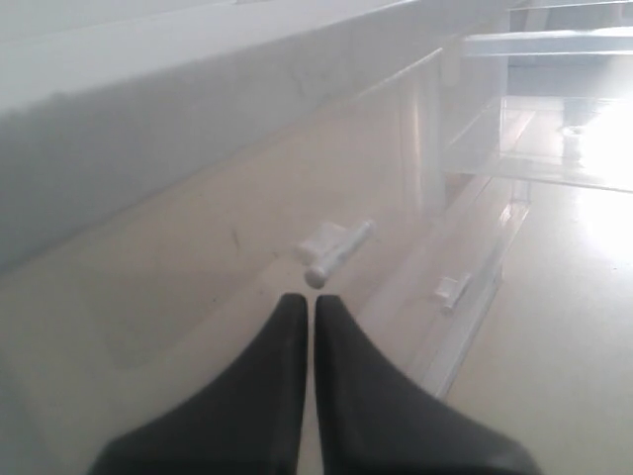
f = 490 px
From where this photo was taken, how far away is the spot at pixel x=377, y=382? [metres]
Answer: 0.073 m
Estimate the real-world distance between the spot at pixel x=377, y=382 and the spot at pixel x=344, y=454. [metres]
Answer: 0.022 m
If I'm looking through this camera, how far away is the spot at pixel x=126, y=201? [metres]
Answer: 0.070 m
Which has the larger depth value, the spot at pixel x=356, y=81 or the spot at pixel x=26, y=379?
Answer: The spot at pixel x=356, y=81
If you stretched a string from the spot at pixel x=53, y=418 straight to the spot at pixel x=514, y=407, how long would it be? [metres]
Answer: 0.306 m
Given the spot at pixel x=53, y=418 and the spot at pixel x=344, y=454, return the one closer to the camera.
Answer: The spot at pixel x=344, y=454
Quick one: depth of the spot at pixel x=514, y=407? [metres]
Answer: 0.316 m
